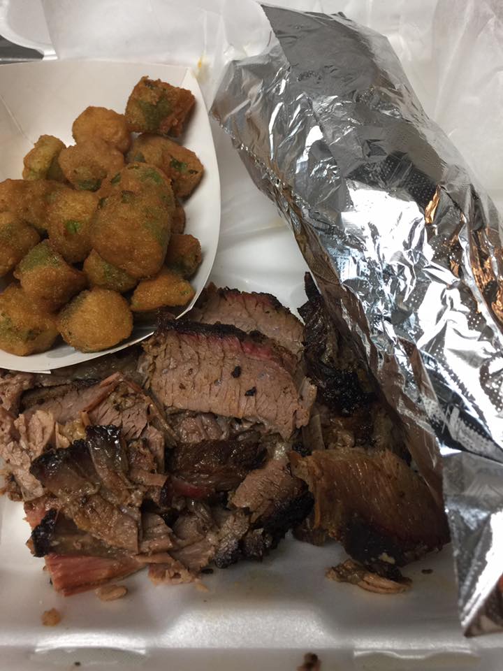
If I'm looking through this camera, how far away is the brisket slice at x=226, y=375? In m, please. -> From the viewpoint of this photo, the brisket slice at x=226, y=375 is 0.314 m away.
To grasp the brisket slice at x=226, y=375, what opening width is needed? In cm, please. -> Measured across, the brisket slice at x=226, y=375 comes to 3.5 cm.
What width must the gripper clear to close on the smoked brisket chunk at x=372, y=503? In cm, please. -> Measured across, the smoked brisket chunk at x=372, y=503 comes to 4.0 cm.
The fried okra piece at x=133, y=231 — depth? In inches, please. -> The fried okra piece at x=133, y=231 lies at roughly 12.1 in from the camera.
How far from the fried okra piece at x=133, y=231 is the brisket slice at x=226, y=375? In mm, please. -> The vector from the brisket slice at x=226, y=375 to the fried okra piece at x=133, y=231 has a length of 69 mm.
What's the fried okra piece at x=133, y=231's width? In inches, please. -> The span of the fried okra piece at x=133, y=231 from edge to edge is 1.3 in.
